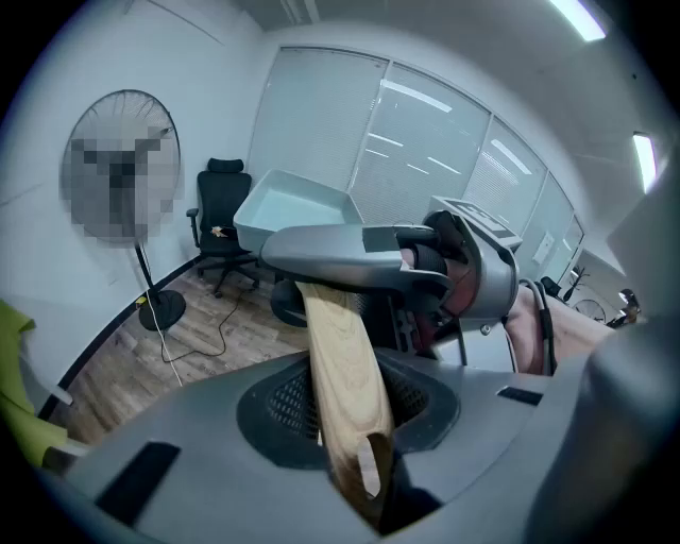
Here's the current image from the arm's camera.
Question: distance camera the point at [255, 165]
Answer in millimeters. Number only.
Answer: 1301

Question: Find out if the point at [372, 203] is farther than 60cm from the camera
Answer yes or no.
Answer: Yes.

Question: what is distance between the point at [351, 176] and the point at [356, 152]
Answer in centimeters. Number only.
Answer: 22.5

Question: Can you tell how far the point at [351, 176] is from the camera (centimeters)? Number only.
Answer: 132.7

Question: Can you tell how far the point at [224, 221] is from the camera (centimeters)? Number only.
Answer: 126.9

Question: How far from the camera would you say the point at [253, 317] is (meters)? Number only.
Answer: 1.127

